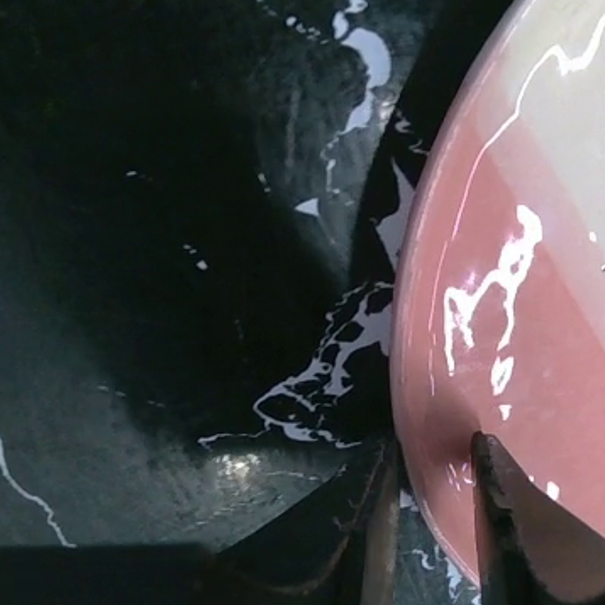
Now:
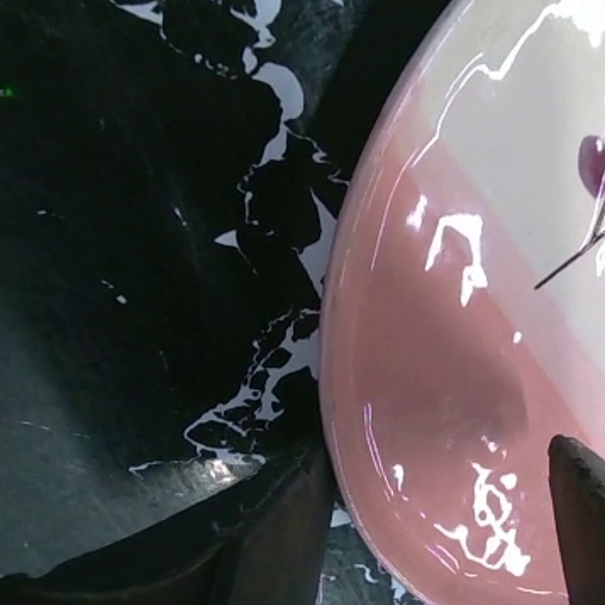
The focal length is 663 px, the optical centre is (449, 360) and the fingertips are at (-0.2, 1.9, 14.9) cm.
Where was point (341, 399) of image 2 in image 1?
[413, 378]
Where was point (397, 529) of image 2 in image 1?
[460, 516]
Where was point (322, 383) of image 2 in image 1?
[394, 360]
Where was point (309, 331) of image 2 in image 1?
[382, 305]
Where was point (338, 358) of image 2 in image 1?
[411, 334]
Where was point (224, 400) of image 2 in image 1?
[295, 373]
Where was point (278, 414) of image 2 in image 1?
[347, 390]
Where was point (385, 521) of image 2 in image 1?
[449, 506]
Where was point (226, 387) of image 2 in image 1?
[298, 359]
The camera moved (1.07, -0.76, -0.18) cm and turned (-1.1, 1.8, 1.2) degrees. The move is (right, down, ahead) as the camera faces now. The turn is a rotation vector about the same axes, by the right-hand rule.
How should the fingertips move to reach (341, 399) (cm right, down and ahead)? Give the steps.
Same point in image 1: (413, 378)
Lens distortion: small
Corrected for the turn = (413, 378) rotated by (1.1, -1.8, -1.2) degrees = (392, 366)
Shift in x = 392 - 341 = 51 px
Pixels from centre = 392 - 449 = -57 px
Depth = (focal length * move right - pixels from centre * move ahead) / shift = (663 * 1.07 - (-57) * (-0.18)) / 51 = (709.41 - 10.26) / 51 = 699.15 / 51 = 13.7 cm
Right of the camera = (x - centre x) * depth / focal length = (341 - 449) * 13.7 / 663 = -2.2 cm
Down from the camera = (y - centre y) * depth / focal length = (399 - 360) * 13.7 / 663 = 0.8 cm
From the fingertips = (right, down, depth) - fingertips = (-2.2, 0.8, 13.7) - (-0.2, 1.9, 14.9) = (-2.0, -1.1, -1.2) cm
Would the fingertips close on that exact spot? maybe
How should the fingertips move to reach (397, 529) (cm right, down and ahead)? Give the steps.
Same point in image 1: (460, 516)
Lens distortion: small
Corrected for the turn = (460, 516) rotated by (1.1, -1.8, -1.2) degrees = (442, 503)
Shift in x = 442 - 397 = 45 px
Pixels from centre = 442 - 449 = -7 px
Depth = (focal length * move right - pixels from centre * move ahead) / shift = (663 * 1.07 - (-7) * (-0.18)) / 45 = (709.41 - 1.26) / 45 = 708.15 / 45 = 15.7 cm
Right of the camera = (x - centre x) * depth / focal length = (397 - 449) * 15.7 / 663 = -1.2 cm
Down from the camera = (y - centre y) * depth / focal length = (529 - 360) * 15.7 / 663 = 4.0 cm
From the fingertips = (right, down, depth) - fingertips = (-1.2, 4.0, 15.7) - (-0.2, 1.9, 14.9) = (-1.0, 2.1, 0.8) cm
Would the fingertips close on that exact spot? no
